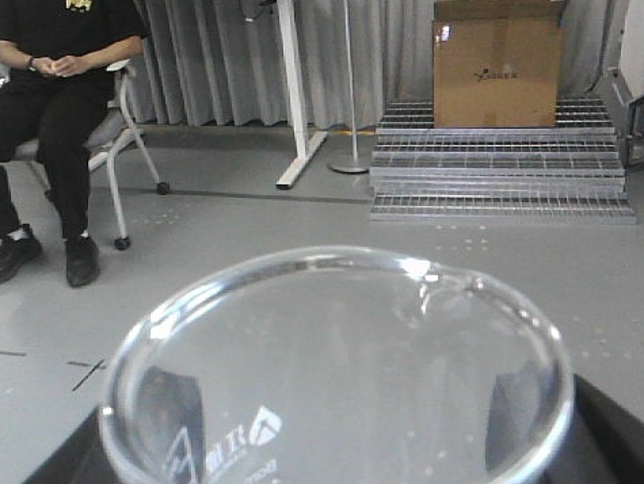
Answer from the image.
Who's closer to the camera, the surface at [564, 191] or the surface at [240, 471]?
the surface at [240, 471]
Measure the surface at [564, 191] to the surface at [540, 152], straight line. No need to be exact.
0.2 metres
What is the distance between the camera and the surface at [300, 194]? No need to be exact.
2.9 metres
depth from camera for the surface at [548, 202]
No need to be exact.
2.6 metres
How far is the surface at [540, 152] from where the picture was taken? No need to be exact.
2.7 metres
